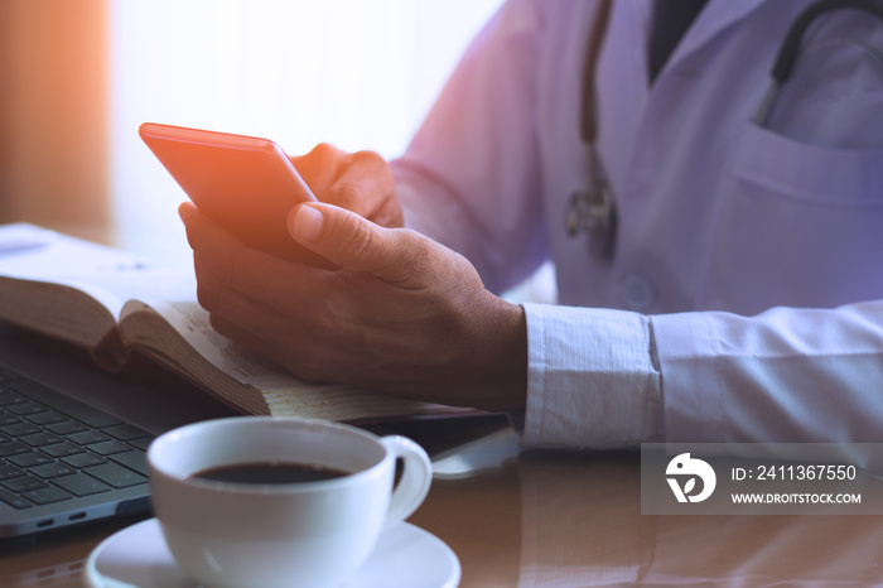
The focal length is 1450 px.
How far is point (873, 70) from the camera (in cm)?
97.8
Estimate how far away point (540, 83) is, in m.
1.265
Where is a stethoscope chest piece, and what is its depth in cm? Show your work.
Pixel: (593, 217)
Opposite edges: (587, 186), (602, 259)
Size in pixels = sqrt((602 - 587)^2 + (259 - 186)^2) = 75 px
Real size ≈ 6.0 cm
Distance = focal length * real size / size in pixels = 1450 * 6.0 / 75 = 116.0 cm
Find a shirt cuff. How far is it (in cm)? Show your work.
Pixel: (590, 379)
Opposite edges: (553, 305), (625, 446)
Size in pixels = sqrt((625 - 553)^2 + (446 - 305)^2) = 158 px
Real size ≈ 8.6 cm
Distance = focal length * real size / size in pixels = 1450 * 8.6 / 158 = 78.9 cm
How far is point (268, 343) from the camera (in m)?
0.779
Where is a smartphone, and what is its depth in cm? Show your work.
Pixel: (235, 183)
Opposite edges: (145, 123), (315, 260)
Size in pixels = sqrt((315 - 145)^2 + (260 - 123)^2) = 218 px
Real size ≈ 10.9 cm
Distance = focal length * real size / size in pixels = 1450 * 10.9 / 218 = 72.5 cm
